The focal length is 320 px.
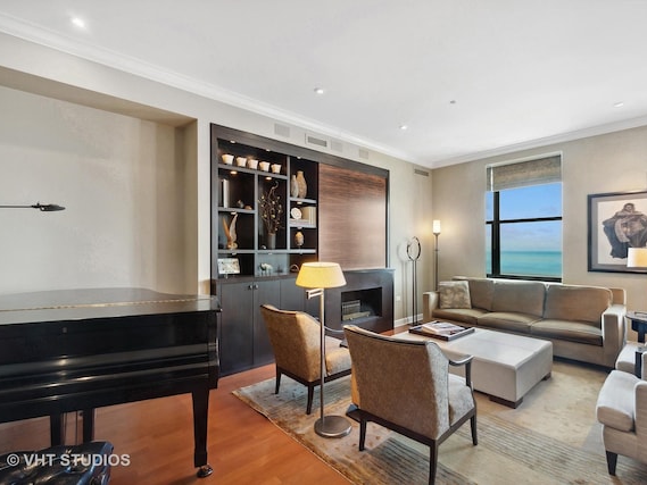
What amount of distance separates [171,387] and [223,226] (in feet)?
7.74

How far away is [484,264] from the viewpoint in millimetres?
5632

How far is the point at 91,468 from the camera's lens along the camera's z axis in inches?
52.0

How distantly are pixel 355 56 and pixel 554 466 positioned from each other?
11.2 ft

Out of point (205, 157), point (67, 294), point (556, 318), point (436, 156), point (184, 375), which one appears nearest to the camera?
point (184, 375)

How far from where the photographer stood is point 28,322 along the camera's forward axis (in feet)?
5.52

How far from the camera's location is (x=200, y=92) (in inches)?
135

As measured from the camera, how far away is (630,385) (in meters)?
2.25

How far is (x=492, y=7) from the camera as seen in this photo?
221cm

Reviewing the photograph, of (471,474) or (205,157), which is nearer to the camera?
(471,474)

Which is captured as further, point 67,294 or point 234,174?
point 234,174

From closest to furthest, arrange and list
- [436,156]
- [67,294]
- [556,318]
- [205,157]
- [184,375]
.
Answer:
[184,375] → [67,294] → [205,157] → [556,318] → [436,156]

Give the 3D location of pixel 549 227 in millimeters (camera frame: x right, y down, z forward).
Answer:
(3589, -236, 4986)

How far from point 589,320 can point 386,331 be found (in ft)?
9.06

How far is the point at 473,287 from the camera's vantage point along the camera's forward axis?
5.15 metres

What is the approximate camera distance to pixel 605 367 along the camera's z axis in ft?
11.5

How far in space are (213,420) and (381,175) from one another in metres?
4.27

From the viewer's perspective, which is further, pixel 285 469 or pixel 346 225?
pixel 346 225

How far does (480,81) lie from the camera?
10.6 ft

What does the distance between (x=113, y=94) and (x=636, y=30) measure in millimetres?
4356

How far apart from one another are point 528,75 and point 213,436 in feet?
13.9

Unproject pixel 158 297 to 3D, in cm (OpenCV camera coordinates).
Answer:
(-128, 43, 255)

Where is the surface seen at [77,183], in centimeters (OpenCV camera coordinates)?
(-234, -57, 313)
